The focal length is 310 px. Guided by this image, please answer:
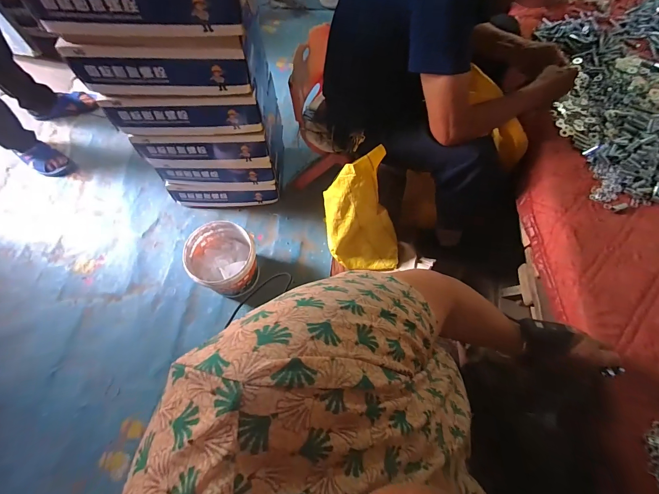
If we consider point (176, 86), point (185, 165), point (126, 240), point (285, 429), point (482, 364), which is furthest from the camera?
point (126, 240)

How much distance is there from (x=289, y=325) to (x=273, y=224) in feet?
3.483

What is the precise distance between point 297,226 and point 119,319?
0.685 m

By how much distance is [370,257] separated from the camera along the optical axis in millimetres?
1068

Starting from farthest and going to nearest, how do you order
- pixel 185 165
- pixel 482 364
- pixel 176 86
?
pixel 185 165 → pixel 176 86 → pixel 482 364

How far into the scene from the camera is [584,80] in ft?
2.753

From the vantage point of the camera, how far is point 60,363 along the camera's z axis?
0.969 meters

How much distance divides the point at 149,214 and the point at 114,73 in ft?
1.977

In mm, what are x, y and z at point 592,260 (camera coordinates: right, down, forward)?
(528, 27, 622)

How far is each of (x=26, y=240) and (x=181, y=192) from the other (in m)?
0.604

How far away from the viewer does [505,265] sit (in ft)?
3.815

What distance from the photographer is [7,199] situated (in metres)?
1.237

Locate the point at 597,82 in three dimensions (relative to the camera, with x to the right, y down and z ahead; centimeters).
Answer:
(71.3, -43.9, 82.8)

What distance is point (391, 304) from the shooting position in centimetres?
24.3

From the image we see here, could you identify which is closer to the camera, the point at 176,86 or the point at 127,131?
the point at 176,86

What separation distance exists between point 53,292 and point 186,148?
2.274 feet

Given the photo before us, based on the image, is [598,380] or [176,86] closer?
[598,380]

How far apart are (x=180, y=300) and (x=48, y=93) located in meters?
1.183

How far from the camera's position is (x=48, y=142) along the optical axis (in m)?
1.328

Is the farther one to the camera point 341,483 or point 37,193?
point 37,193

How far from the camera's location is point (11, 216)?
46.95 inches

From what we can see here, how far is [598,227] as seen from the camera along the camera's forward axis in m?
0.645

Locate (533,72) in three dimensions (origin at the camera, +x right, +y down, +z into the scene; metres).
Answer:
(0.543, -0.464, 0.826)
